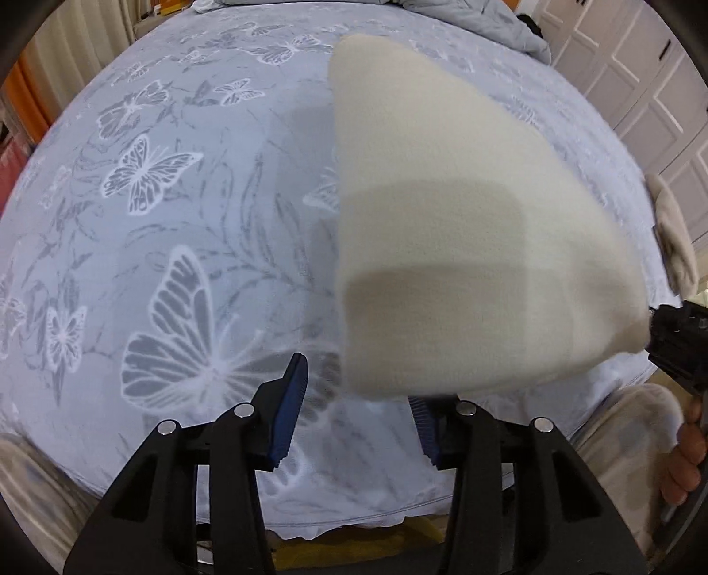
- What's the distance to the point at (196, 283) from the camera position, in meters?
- The camera is 0.156 meters from the point at (196, 283).
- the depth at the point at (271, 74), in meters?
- Roughly 0.255 meters.
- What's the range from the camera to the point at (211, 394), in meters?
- Somewhere near 0.135 meters.
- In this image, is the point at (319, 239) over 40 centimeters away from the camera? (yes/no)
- No.
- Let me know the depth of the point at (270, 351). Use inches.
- That's 5.9 inches.
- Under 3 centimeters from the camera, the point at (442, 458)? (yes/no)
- No.
